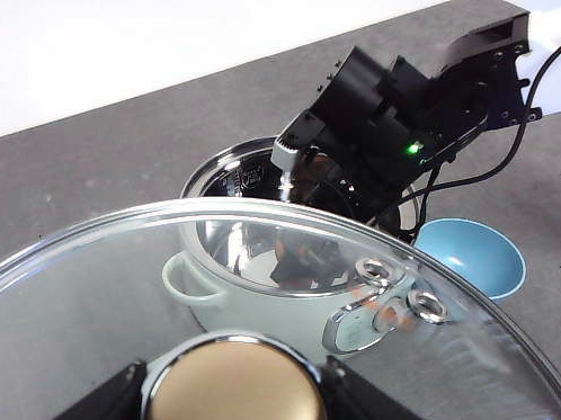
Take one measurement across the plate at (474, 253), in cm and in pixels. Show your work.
Physical span ≈ 11.3 cm
Edge pixels: (431, 220), (521, 284)
Span in the image = sqrt((521 - 431)^2 + (284 - 220)^2) = 110 px
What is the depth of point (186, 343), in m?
0.12
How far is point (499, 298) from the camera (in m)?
0.58
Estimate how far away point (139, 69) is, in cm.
88.8
